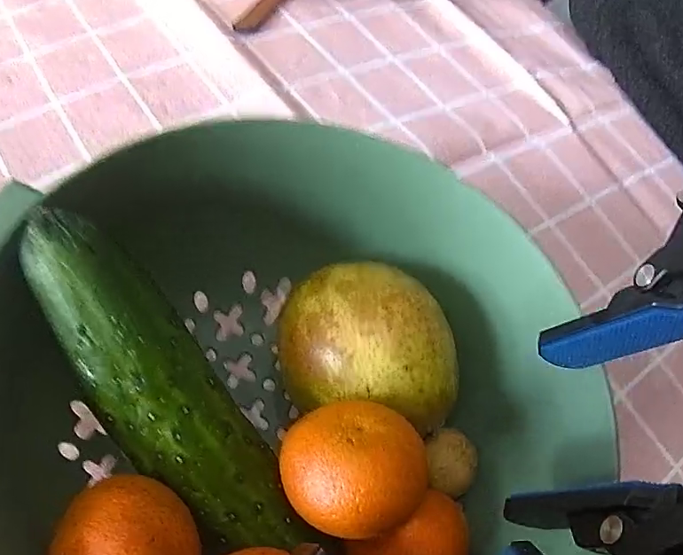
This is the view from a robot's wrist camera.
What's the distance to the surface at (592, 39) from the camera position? Somewhere near 43.6 centimetres.
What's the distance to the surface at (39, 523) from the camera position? Somewhere near 16.1 centimetres.
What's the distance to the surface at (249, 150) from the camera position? Somewhere near 22.3 centimetres.
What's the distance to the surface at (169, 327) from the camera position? Somewhere near 18.3 centimetres.
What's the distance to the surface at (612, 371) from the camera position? Somewhere near 30.0 centimetres.
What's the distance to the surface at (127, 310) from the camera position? Somewhere near 17.5 centimetres.
